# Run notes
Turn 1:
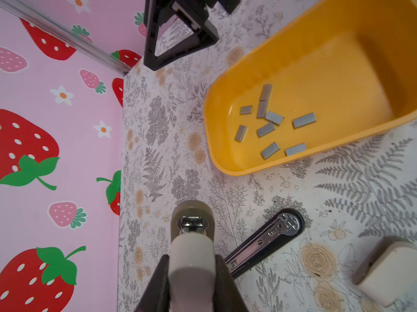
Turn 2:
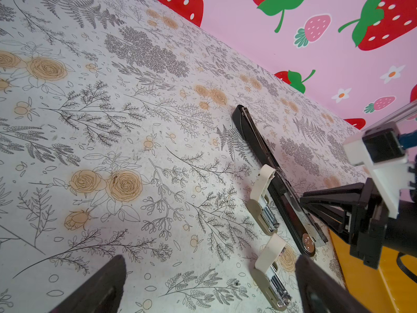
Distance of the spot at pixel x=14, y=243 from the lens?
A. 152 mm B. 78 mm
A.

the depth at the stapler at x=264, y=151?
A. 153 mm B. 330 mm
B.

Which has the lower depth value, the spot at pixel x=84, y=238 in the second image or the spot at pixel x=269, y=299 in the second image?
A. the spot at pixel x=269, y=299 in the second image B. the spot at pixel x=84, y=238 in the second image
B.

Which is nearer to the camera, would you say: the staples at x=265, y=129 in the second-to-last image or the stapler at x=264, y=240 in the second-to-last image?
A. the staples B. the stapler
B.

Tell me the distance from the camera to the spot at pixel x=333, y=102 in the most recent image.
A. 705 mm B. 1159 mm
A.

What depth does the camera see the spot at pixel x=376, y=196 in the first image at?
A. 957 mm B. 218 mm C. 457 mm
B.

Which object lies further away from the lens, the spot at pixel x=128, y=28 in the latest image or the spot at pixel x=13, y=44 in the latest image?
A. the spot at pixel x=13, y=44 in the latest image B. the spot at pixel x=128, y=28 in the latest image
B.

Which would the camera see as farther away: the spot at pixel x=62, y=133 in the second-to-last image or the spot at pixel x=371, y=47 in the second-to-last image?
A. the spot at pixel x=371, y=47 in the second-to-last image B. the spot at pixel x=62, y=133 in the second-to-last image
B.

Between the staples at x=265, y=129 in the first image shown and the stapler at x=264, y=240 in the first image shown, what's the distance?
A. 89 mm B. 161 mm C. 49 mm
B.

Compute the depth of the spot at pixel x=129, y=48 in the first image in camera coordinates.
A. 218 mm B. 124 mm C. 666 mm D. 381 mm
C.

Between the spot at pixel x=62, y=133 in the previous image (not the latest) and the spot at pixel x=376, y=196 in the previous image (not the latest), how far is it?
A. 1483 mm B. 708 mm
B.

